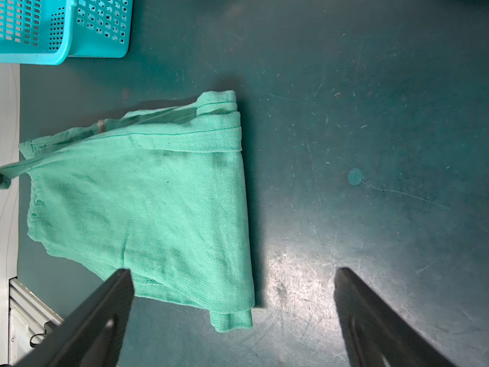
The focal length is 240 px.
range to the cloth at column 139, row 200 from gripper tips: 0.28 m
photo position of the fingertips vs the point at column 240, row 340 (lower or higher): higher
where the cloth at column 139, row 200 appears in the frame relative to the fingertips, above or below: above
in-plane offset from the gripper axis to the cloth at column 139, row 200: left by 0.12 m, then down by 0.13 m
